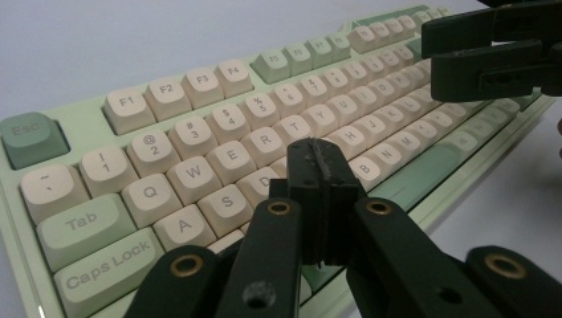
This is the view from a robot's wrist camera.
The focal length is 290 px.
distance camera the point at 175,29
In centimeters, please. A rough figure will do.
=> 24
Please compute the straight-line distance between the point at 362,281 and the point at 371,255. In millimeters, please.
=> 13
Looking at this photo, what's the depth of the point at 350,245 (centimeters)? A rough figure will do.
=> 8
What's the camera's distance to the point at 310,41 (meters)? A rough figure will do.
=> 0.19
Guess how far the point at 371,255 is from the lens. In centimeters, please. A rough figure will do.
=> 6
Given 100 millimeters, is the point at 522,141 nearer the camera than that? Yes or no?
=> No
